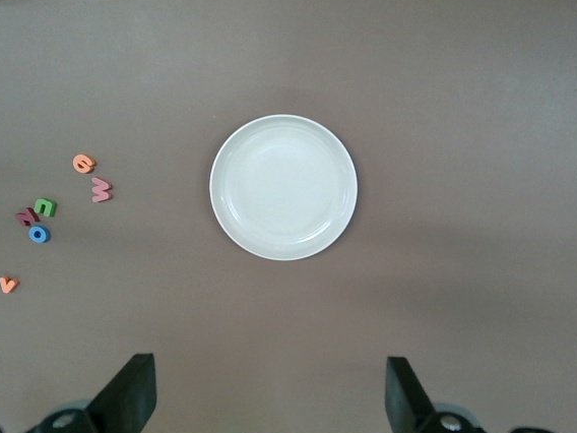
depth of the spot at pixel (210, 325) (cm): 61.0
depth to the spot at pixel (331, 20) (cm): 50.3
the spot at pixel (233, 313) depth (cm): 60.3
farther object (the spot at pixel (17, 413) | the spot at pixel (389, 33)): spot at pixel (17, 413)
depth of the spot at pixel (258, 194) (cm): 55.5
